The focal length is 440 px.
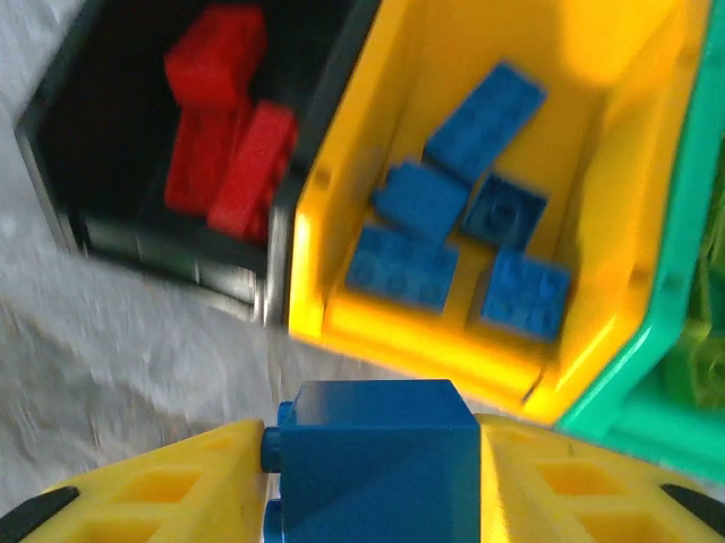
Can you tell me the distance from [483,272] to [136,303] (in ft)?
0.597

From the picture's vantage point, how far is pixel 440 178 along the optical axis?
219 millimetres

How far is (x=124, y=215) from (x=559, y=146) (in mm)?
234

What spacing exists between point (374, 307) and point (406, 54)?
0.378ft

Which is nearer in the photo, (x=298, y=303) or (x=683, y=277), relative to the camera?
(x=683, y=277)

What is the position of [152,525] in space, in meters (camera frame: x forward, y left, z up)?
(0.057, 0.028, -0.033)

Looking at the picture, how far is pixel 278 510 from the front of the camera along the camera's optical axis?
83mm

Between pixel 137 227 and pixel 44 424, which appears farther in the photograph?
pixel 44 424

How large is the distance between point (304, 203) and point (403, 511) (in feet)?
0.353

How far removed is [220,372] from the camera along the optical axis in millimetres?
226

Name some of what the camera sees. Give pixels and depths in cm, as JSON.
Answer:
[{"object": "blue lego", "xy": [374, 453], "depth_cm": 7.7}, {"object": "orange-yellow bin", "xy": [419, 339], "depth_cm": 18.1}]

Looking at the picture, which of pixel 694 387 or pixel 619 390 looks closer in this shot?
pixel 619 390

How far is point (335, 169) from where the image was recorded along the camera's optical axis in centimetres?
15.9

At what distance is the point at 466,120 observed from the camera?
8.75 inches

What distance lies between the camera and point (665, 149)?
156 millimetres

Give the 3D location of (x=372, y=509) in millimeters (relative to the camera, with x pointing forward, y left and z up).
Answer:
(78, -1, -42)

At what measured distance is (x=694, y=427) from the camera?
0.167 meters

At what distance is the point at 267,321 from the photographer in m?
0.196
